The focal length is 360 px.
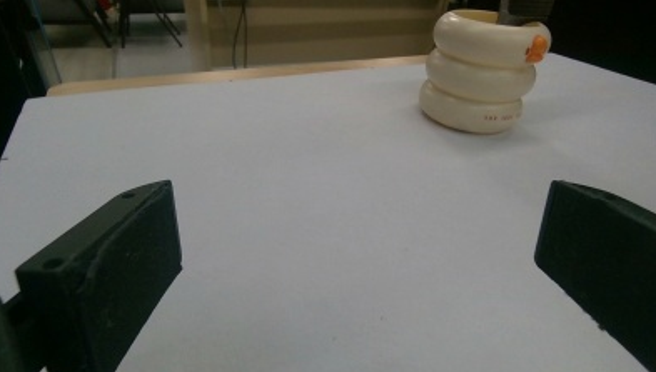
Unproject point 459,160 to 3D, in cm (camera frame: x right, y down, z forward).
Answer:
(11.3, -2.1, 31.3)

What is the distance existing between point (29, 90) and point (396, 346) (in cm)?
148.2

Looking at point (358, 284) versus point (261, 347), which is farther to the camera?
point (358, 284)

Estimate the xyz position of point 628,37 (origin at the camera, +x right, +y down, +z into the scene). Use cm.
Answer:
(65.1, -32.2, 79.9)

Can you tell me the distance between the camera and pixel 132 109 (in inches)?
13.50

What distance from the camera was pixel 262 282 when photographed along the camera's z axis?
189 millimetres

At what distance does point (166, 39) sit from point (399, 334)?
3.518 metres

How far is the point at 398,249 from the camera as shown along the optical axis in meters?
0.218

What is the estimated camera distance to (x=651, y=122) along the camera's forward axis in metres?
0.428

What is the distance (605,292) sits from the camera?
0.078m

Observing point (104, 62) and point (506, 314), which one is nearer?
point (506, 314)

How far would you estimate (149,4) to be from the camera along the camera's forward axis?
120.22 inches

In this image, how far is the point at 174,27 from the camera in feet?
10.265

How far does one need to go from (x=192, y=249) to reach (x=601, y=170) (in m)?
0.341

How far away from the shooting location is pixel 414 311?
0.600ft

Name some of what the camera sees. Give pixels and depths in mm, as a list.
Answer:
- holder (481, 70): 324 mm

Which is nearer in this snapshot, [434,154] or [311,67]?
[434,154]

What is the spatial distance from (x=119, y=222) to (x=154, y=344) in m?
0.114
